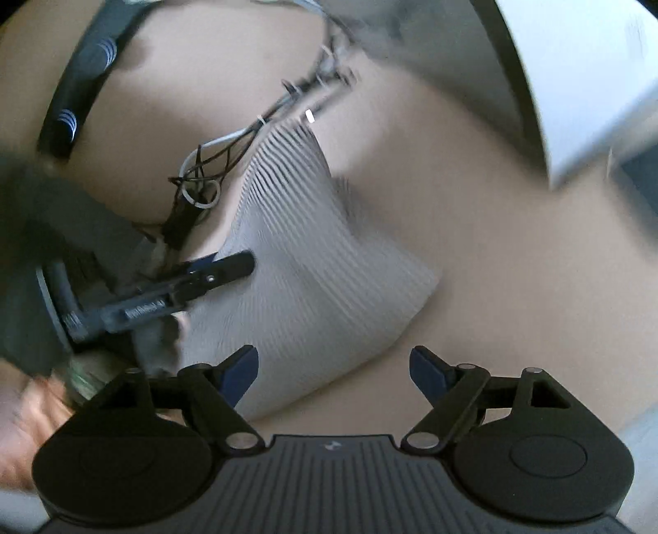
Looking through the camera, the spot at pixel x=557, y=364 is about 13.3cm away.
In this photo, of the spot at pixel x=389, y=79 and the spot at pixel x=227, y=103, the one closer to the camera is the spot at pixel x=389, y=79.
distance from the spot at pixel x=557, y=364 to the spot at pixel x=227, y=103 is roughly 54.5cm
Depth-wise, of the spot at pixel x=434, y=155 and the spot at pixel x=533, y=195, the nearer is the spot at pixel x=533, y=195.
In camera coordinates, the spot at pixel x=288, y=469 has a depth of 4.9cm.
